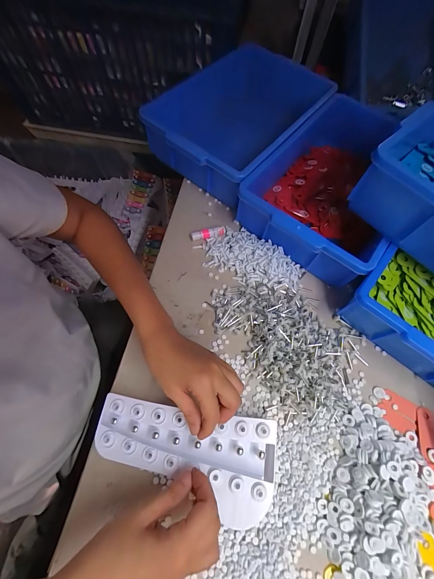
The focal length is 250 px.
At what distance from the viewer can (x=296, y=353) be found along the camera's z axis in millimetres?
389

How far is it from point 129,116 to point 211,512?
1.183 m

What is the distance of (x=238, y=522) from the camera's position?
289 millimetres

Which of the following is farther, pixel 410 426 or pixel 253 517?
pixel 410 426

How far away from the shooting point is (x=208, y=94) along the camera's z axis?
0.733 meters

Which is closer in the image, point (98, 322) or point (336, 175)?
point (98, 322)

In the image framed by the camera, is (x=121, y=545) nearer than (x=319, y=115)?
Yes

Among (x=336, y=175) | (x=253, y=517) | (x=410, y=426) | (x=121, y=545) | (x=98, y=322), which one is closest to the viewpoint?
(x=121, y=545)

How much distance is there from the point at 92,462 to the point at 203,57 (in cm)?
96.9

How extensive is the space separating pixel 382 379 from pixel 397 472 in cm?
12.4

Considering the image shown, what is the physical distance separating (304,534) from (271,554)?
0.047 metres

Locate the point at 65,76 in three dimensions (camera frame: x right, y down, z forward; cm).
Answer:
(-50.8, -71.4, 82.6)

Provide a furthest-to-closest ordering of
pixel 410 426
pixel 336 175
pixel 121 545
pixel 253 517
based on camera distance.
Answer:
pixel 336 175
pixel 410 426
pixel 253 517
pixel 121 545

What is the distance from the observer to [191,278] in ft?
1.451

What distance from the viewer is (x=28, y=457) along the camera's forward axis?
0.309 meters

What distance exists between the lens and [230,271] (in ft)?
1.476

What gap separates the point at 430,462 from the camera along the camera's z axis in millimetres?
341

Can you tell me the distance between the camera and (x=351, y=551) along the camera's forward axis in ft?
0.975

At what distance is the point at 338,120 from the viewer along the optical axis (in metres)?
0.552

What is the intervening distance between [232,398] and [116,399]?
0.155 metres

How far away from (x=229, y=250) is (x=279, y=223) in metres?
0.105

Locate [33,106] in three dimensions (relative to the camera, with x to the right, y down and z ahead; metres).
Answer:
(-0.696, -0.695, 0.934)

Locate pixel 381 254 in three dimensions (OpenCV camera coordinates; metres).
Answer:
(0.245, -0.052, 0.365)
